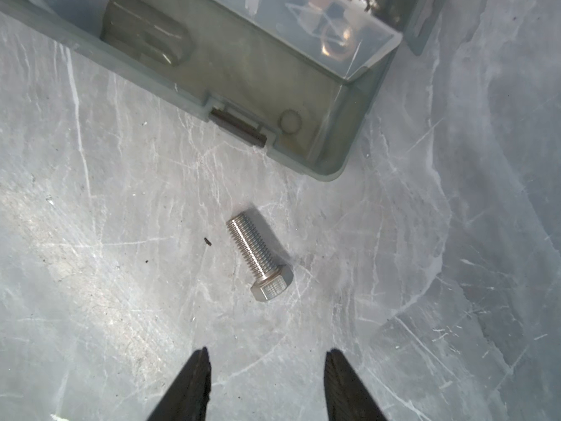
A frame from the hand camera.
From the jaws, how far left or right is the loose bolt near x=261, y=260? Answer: About 0.1 centimeters left.
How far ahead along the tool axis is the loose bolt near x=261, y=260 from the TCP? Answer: Still 7.3 centimeters.
